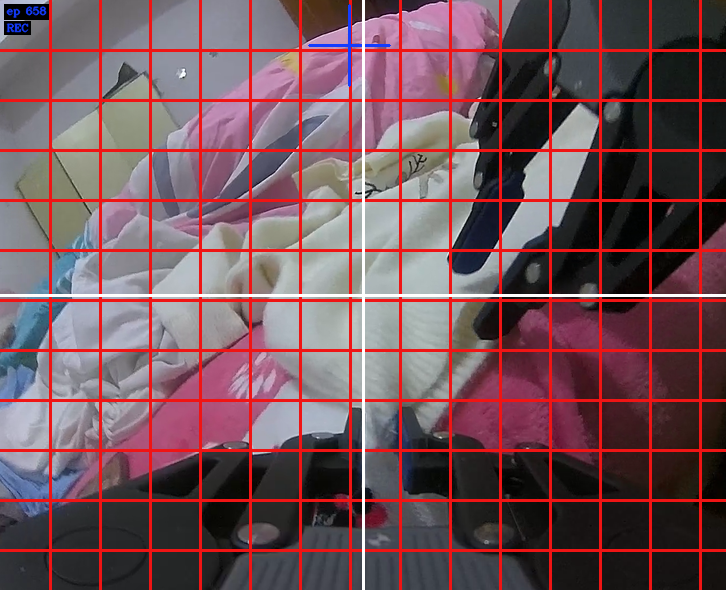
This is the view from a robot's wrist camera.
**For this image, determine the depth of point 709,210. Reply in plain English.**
Somewhere near 2.6in.

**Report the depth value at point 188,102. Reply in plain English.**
Close to 84.6in.

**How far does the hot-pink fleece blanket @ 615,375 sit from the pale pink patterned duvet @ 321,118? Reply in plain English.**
My estimate is 21.1in.

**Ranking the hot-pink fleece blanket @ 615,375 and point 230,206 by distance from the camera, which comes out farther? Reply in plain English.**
Farther: point 230,206

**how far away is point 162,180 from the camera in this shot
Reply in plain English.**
Maybe 22.6in.

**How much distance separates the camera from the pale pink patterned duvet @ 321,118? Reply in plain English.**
I'd estimate 21.9in.

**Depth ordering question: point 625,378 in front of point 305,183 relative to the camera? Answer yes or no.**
yes

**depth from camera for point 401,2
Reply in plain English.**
78.3in or so.

